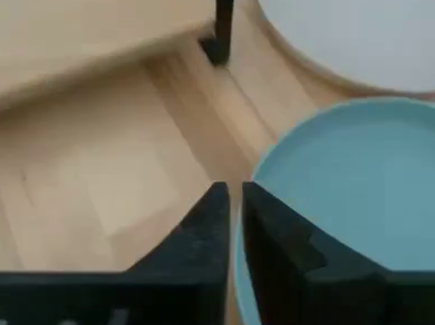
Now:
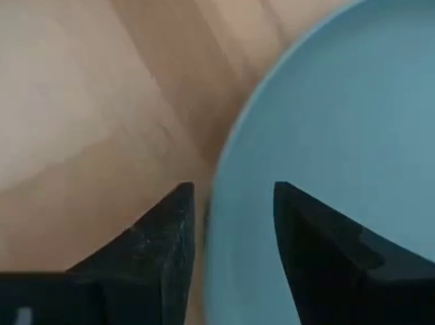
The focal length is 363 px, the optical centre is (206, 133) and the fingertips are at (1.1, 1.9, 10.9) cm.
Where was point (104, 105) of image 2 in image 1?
[175, 182]
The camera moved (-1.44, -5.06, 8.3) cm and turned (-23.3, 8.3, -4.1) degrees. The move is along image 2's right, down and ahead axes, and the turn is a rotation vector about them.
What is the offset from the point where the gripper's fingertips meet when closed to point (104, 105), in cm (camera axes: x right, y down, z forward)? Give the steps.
Same point in image 1: (175, 182)
Lens distortion: small
Without the rotation = (175, 182) rotated by (23.3, -8.3, 4.1) degrees = (120, 26)
Shift in y = 26 - 105 = -79 px
Pixels from centre = 26 - 133 = -107 px
Depth = (focal length × move down - pixels from centre × move ahead) / shift = (363 × (-5.06) - (-107) × 8.3) / (-79) = (-1836.78 - (-888.1)) / (-79) = -948.68 / (-79) = 12.0 cm
Right of the camera = (x - centre x) × depth / focal length = (104 - 206) × 12.0 / 363 = -3.4 cm
Down from the camera = (y - centre y) × depth / focal length = (105 - 133) × 12.0 / 363 = -0.9 cm
From the fingertips = (right, down, depth) - fingertips = (-3.4, -0.9, 12.0) - (1.1, 1.9, 10.9) = (-4.5, -2.8, 1.1) cm
Between the fingers? no
